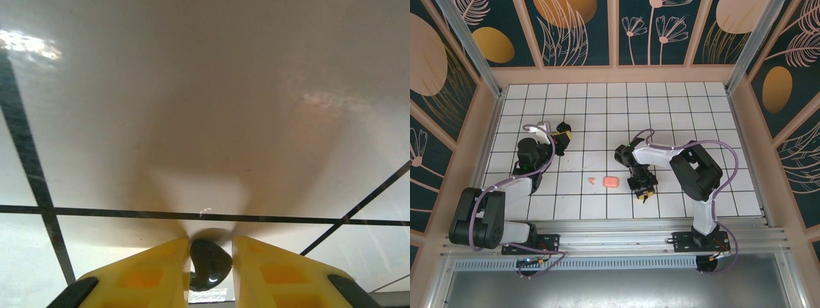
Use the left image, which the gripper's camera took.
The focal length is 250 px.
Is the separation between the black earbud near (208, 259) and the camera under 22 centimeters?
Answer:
Yes.
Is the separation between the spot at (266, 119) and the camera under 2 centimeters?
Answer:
No.
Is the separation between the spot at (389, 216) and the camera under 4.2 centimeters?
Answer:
No.
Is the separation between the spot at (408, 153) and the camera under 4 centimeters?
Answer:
No.
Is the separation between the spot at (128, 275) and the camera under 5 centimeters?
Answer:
No.
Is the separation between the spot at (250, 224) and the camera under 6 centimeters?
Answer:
No.
